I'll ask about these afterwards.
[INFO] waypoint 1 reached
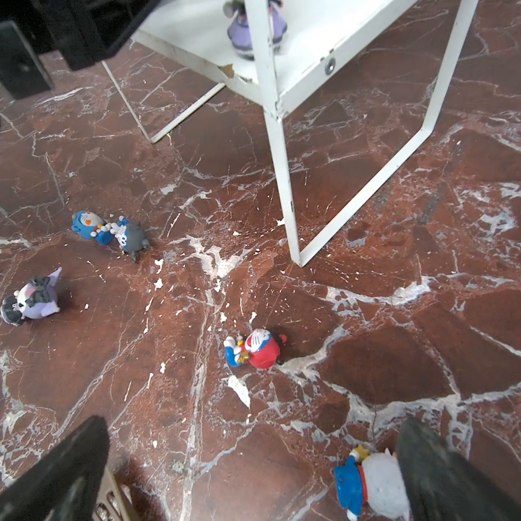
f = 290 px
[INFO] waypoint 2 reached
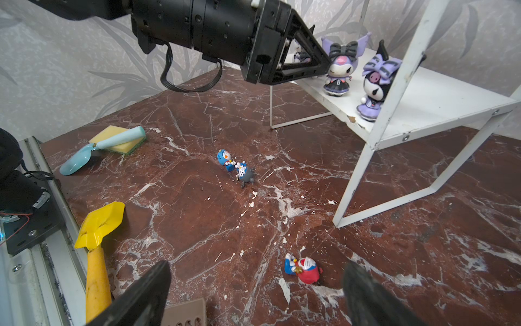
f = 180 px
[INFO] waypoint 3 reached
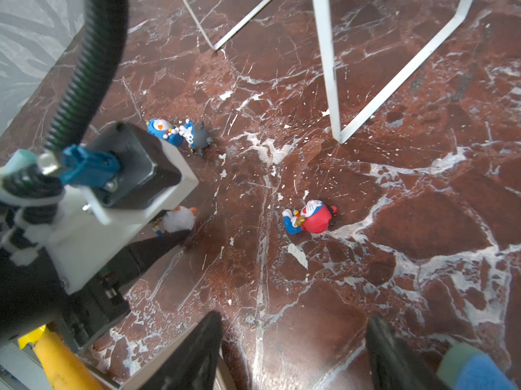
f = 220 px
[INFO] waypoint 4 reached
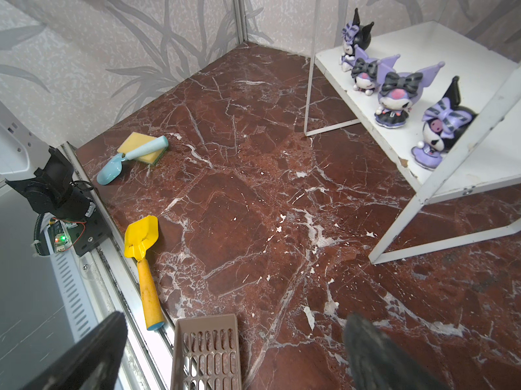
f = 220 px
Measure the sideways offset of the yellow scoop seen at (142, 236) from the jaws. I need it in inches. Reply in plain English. It comes to 6.2 inches left.
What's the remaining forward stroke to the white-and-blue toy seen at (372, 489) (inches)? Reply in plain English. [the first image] About 1.4 inches along the axis.
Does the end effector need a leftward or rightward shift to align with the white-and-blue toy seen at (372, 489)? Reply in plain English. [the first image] I'd say right.
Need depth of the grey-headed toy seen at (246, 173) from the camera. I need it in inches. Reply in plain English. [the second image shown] Somewhere near 13.9 inches.
